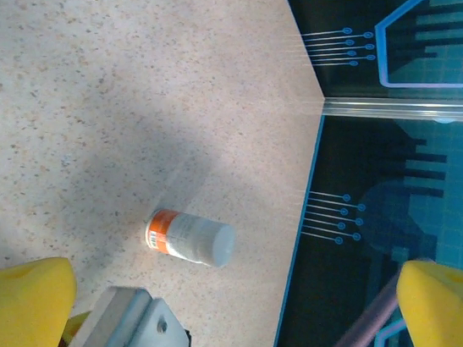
how long the white bottle in real life
Answer:
Around 9.0 centimeters.
Does the white bottle measure wider than 3 centimeters across?
Answer:
Yes.
